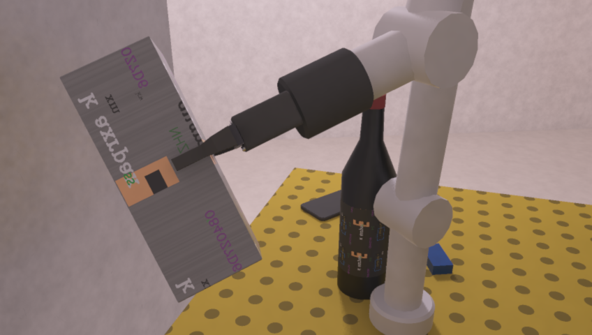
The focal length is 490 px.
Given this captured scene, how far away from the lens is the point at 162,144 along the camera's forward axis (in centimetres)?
39.0

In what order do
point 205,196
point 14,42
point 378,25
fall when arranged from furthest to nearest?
point 14,42, point 378,25, point 205,196

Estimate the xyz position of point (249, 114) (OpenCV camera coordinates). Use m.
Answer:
(-0.038, -0.043, 0.401)

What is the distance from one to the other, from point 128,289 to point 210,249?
0.794m

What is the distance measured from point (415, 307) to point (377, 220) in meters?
0.123

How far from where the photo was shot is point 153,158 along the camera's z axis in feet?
1.278

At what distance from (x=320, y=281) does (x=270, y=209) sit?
0.825 ft

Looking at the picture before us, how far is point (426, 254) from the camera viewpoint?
61.7 cm

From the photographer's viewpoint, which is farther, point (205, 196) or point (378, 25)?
point (378, 25)

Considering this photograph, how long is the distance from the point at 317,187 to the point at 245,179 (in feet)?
6.009

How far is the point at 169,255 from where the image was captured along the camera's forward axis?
393 millimetres

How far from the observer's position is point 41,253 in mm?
836

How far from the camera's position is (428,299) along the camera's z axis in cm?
66.3

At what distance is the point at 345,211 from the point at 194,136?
33.3cm

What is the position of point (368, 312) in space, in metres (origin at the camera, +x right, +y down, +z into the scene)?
(0.103, 0.206, 0.692)

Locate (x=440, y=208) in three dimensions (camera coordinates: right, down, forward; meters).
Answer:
(0.172, 0.049, 0.579)

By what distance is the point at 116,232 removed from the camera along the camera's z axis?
1.032 metres

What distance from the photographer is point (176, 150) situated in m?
0.391

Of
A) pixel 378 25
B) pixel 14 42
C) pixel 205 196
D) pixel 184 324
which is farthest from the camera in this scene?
pixel 14 42

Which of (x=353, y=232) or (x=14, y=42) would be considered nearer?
(x=353, y=232)

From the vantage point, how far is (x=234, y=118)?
0.400 meters

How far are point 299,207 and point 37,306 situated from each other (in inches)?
19.64
